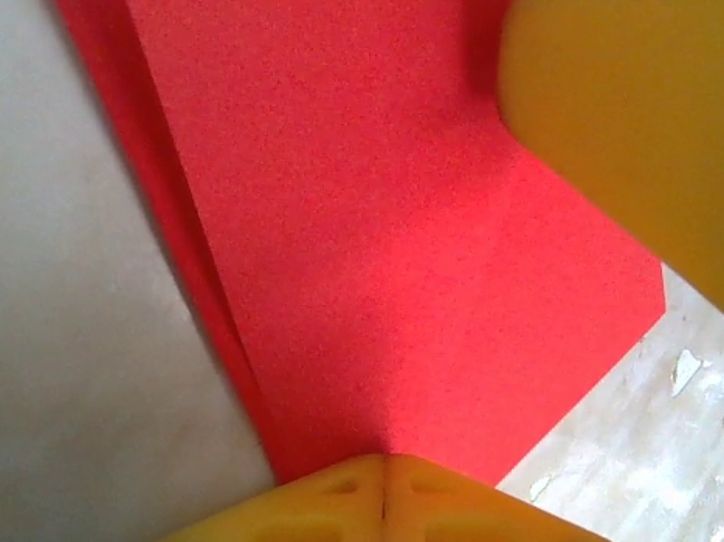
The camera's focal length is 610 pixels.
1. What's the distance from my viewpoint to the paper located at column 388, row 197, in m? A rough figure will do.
The depth of the paper located at column 388, row 197 is 0.08 metres.
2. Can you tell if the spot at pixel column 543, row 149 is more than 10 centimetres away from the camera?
nope
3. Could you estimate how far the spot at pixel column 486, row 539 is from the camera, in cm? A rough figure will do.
The camera sees the spot at pixel column 486, row 539 at a depth of 7 centimetres.
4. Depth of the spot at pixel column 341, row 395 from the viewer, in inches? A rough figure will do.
The depth of the spot at pixel column 341, row 395 is 3 inches.
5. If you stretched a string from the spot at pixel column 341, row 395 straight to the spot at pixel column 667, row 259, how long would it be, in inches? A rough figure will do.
The estimated distance from the spot at pixel column 667, row 259 to the spot at pixel column 341, row 395 is 2 inches.
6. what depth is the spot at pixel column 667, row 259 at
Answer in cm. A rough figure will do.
The spot at pixel column 667, row 259 sits 6 centimetres from the camera.
